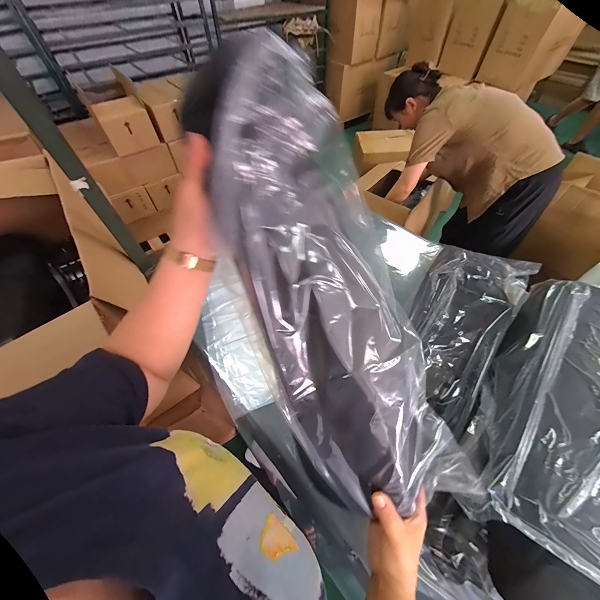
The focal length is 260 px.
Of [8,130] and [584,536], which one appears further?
[8,130]

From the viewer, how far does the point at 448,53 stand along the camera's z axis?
1.885 metres

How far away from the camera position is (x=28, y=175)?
80.7cm

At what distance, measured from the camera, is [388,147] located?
5.266ft

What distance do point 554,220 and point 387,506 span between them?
160.5cm

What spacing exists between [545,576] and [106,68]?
9.203ft

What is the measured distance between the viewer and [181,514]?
0.217 meters

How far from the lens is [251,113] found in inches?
8.34

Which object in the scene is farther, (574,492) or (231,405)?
(231,405)

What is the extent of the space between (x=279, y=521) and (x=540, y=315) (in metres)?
0.593

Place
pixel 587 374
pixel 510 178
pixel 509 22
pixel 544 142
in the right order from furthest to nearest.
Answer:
pixel 509 22
pixel 510 178
pixel 544 142
pixel 587 374

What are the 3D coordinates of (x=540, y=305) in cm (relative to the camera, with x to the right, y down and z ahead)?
(49.8, 1.1, 53.5)

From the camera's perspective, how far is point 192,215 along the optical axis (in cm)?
29.9

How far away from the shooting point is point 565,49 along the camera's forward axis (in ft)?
5.678

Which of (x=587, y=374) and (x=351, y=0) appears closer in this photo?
(x=587, y=374)

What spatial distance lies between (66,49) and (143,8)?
50.5cm

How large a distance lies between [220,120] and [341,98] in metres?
2.498

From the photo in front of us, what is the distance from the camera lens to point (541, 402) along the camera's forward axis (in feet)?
1.308

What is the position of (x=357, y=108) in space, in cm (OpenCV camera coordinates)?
(52.2, -172.3, 233.0)

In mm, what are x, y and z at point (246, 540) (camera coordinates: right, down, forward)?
(-48, 214, 230)

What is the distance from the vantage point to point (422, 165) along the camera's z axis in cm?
103.3

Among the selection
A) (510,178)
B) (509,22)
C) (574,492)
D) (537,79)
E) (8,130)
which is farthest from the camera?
(537,79)

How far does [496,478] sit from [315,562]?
10.25 inches
